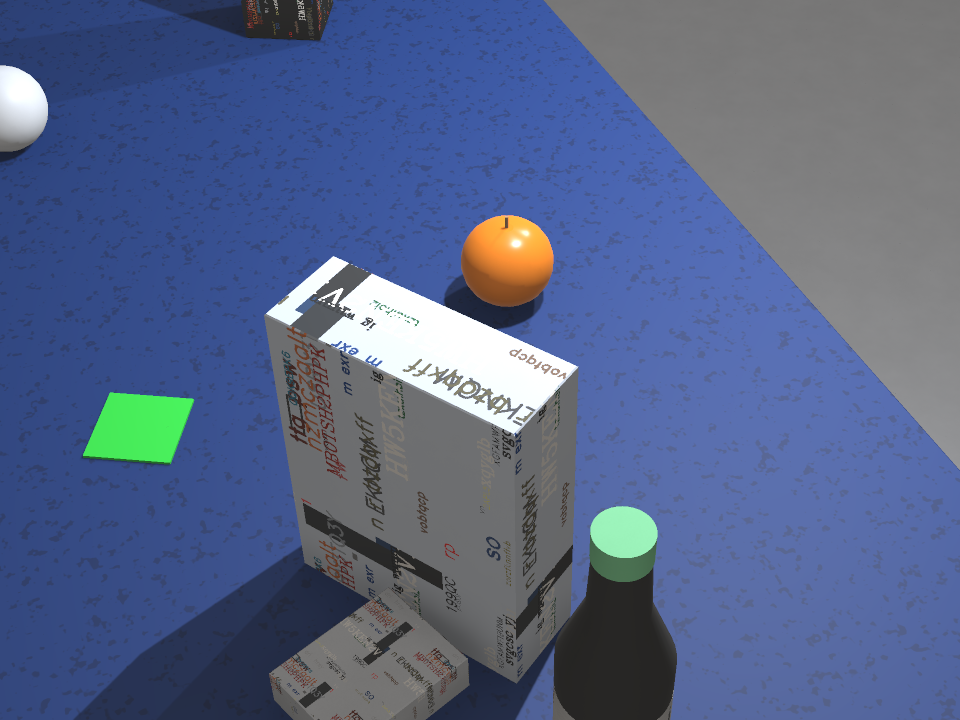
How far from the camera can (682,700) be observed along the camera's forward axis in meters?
0.871

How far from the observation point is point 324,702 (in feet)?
2.764

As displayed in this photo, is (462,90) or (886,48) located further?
(886,48)

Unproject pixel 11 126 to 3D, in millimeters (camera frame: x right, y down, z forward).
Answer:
(-390, -194, 1242)

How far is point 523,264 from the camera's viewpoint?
108.2 cm

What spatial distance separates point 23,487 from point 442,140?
47.8 cm

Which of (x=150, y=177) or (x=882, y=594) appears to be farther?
(x=150, y=177)

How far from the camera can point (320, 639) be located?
874 millimetres

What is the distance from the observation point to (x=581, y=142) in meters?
1.276

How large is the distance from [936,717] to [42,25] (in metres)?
1.038

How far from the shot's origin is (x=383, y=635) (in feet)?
2.870

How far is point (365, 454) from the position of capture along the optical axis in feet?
2.717

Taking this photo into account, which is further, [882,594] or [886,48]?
[886,48]

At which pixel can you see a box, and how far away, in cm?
[372,668], 85.8 cm

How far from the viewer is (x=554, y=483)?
31.73 inches

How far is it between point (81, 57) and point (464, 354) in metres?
0.767

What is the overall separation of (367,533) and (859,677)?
0.302m

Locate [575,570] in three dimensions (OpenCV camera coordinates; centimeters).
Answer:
(6.0, 13.3, 94.2)
